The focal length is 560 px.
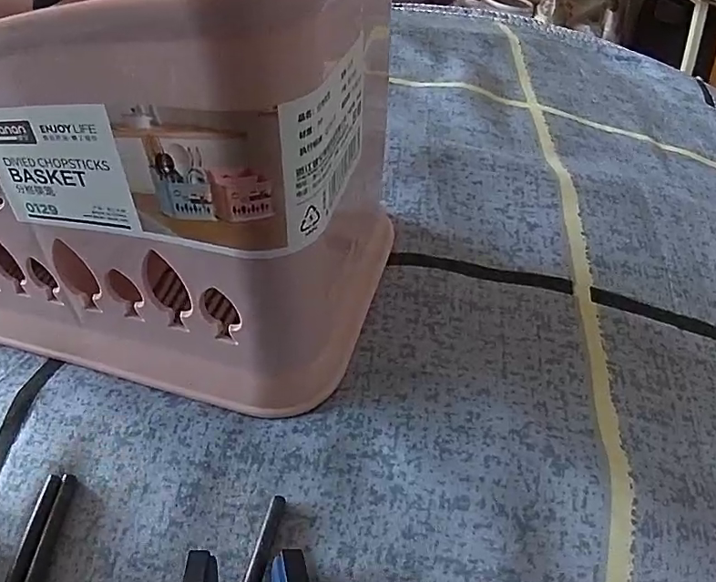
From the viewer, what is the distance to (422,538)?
0.122 meters

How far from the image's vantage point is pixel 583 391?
155 millimetres

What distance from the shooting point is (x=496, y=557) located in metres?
0.119

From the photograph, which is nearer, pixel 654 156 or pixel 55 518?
pixel 55 518

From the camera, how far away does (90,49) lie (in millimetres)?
82

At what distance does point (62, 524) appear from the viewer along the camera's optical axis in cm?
11.7

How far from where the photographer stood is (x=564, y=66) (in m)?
0.348

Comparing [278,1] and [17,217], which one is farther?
[17,217]

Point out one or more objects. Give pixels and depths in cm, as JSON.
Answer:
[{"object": "tablecloth", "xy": [516, 502], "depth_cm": 12.9}, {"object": "pink basket", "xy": [151, 201], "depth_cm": 10.7}]

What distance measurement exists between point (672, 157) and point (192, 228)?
0.912 feet

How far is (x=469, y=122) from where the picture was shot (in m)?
0.268

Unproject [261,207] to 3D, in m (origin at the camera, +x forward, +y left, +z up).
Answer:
(0.104, 0.017, 0.016)

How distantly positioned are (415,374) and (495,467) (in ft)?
0.114

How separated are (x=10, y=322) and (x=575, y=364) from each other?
179 millimetres

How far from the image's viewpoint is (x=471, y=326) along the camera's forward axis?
0.170m

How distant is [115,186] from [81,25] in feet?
0.122

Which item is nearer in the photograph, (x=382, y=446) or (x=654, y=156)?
(x=382, y=446)

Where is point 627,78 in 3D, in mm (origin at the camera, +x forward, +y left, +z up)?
(350, -196, 160)
